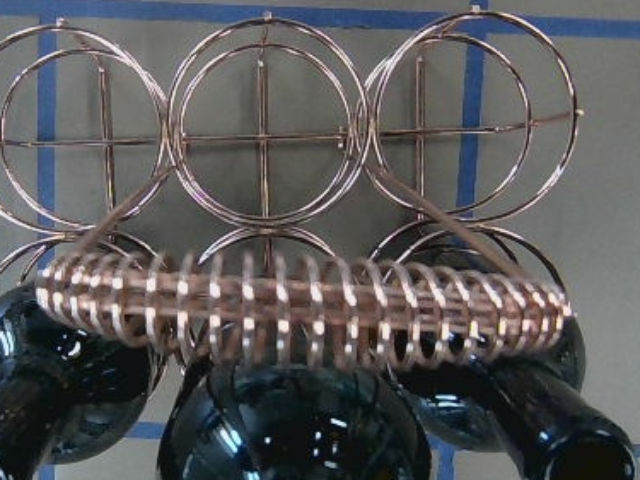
> How far does the spot at 364,93 lie from the point of view of this shot? Use a full sentence.
Looking through the camera, the spot at 364,93 is about 42.4 cm away.
> How far does the spot at 497,89 lie from the point of view of this shot? Use a full sentence.
Looking through the camera, the spot at 497,89 is about 45.2 cm away.
> How far does the spot at 475,17 lie from the point of view of this shot? Use a full sentence.
Looking through the camera, the spot at 475,17 is about 44.2 cm away.
> How far does the spot at 362,388 lie from the point of view of this shot? Use a full sentence.
Looking through the camera, the spot at 362,388 is about 19.1 cm away.
> How far does the spot at 314,132 lie from the point of view of this shot? Use a full sentence.
Looking through the camera, the spot at 314,132 is about 44.5 cm away.
> How far does the spot at 4,163 lie from the point of view of this shot? Use a full sentence.
Looking through the camera, the spot at 4,163 is about 43.2 cm away.
> What's the camera's distance to the spot at 593,161? Use a full sentence.
The estimated depth of the spot at 593,161 from the camera is 46.0 cm.
> How far would I have to move to get from the spot at 362,388 to the spot at 364,93 in a straight line? Use a full sentence.
The spot at 364,93 lies at a distance from the spot at 362,388 of about 26.0 cm.
